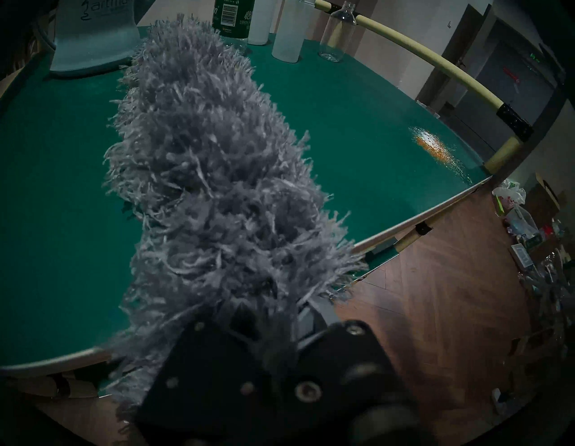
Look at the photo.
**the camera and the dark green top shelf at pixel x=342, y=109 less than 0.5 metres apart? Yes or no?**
yes

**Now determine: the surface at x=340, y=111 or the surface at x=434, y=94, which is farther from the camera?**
The surface at x=434, y=94 is more distant.

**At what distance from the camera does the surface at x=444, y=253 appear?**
1.36 metres, roughly.

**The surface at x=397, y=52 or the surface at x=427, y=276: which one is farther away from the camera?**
The surface at x=397, y=52, by depth.

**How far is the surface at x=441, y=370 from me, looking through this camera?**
That's 0.88 metres.

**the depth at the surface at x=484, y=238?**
Roughly 1.64 metres.

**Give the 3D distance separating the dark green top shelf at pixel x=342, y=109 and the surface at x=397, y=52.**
Roughly 2.29 metres.

